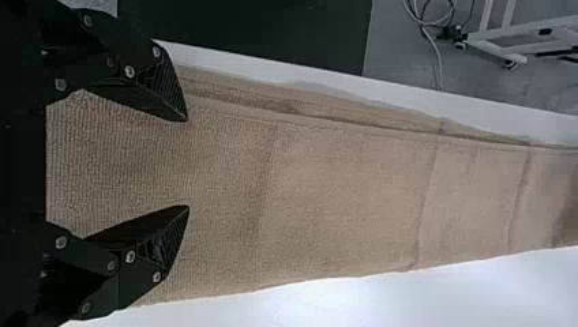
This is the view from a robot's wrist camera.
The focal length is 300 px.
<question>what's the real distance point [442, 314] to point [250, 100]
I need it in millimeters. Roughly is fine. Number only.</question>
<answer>398</answer>
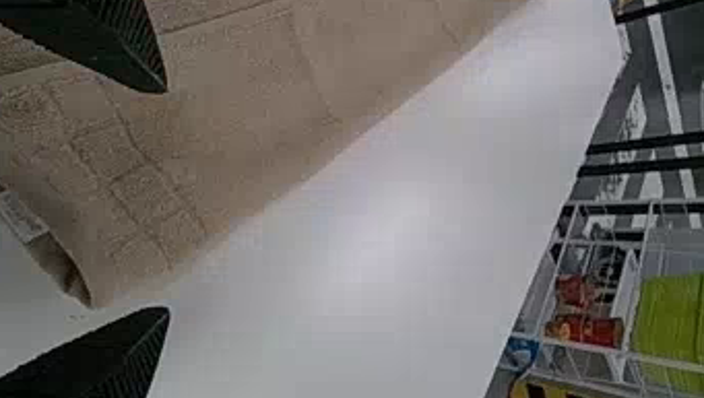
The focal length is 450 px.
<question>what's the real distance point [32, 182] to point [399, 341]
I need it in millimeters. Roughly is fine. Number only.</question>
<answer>313</answer>
